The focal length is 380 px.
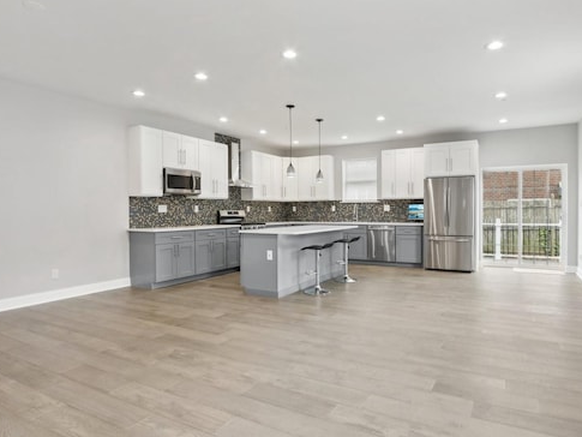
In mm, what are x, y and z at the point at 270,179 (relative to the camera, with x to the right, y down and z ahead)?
(-436, -904, 8787)

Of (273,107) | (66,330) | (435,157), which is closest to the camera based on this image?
(66,330)

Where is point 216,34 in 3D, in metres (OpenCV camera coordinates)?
(-0.66, -1.67, 3.47)

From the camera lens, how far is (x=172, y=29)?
3.41m

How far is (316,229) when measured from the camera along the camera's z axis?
5.82 m

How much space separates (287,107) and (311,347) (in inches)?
151

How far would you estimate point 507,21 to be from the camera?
9.86 feet

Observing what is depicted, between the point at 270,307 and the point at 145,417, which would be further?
the point at 270,307

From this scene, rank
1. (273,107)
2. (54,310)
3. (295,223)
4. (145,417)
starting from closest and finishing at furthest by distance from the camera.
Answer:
1. (145,417)
2. (54,310)
3. (273,107)
4. (295,223)

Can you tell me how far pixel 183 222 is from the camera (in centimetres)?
705

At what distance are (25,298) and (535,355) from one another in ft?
18.5

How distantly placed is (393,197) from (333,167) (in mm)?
1714

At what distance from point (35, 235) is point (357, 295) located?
4.21 m

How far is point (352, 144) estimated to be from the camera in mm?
8832

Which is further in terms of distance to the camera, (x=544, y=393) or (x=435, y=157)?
(x=435, y=157)

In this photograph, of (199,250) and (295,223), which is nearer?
(199,250)

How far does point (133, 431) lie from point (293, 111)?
4927 mm

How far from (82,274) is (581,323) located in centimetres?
622

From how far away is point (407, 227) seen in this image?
7603 mm

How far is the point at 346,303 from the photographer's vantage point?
4.74 m

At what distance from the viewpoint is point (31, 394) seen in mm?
2621

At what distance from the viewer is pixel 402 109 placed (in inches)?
229

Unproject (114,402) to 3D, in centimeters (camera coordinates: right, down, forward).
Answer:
(-106, 113, 244)
